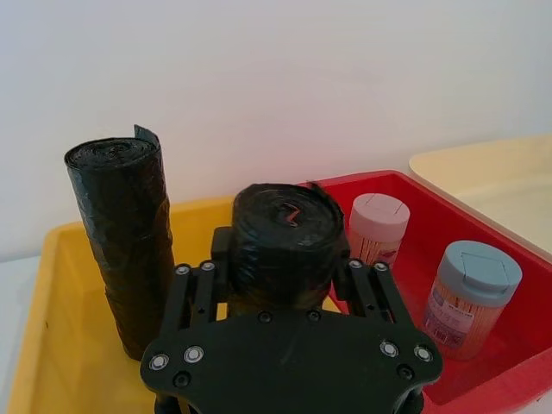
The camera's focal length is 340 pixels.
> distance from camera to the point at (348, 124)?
44.1 centimetres.
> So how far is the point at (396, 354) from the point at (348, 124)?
37.8 centimetres.
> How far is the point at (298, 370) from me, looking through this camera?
9.6 centimetres.
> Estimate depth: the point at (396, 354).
10.2 centimetres.
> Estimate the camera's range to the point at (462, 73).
47.6 centimetres.
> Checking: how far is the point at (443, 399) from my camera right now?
23.3 centimetres.
